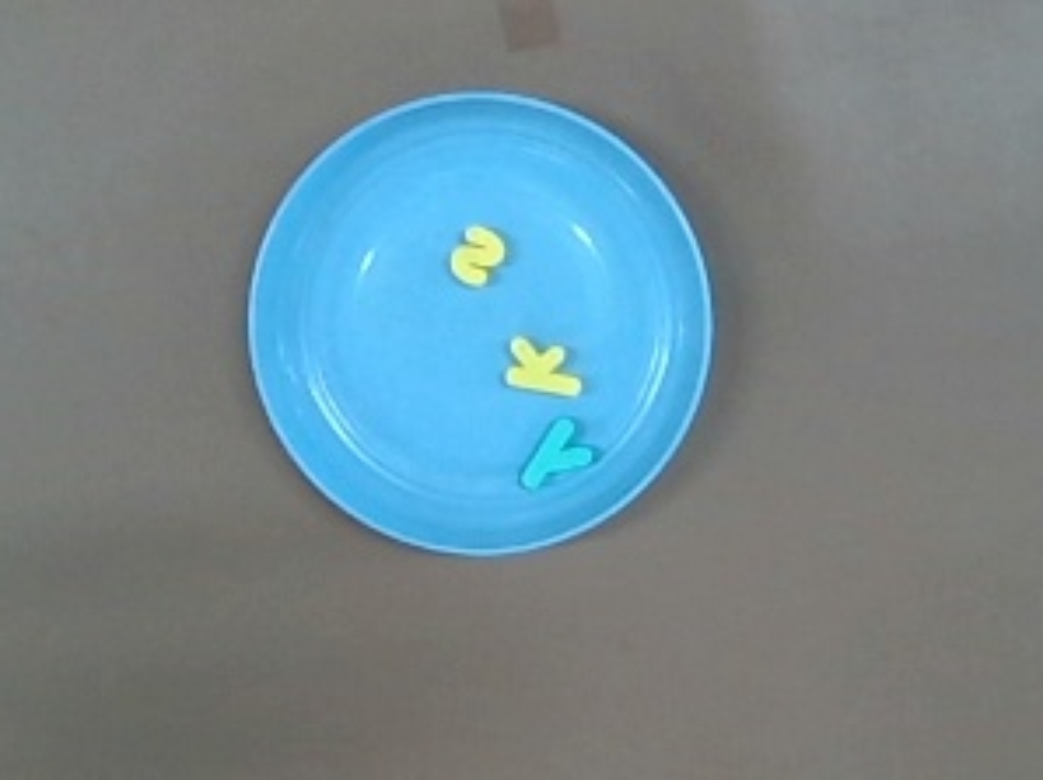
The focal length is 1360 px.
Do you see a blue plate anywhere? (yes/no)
Yes
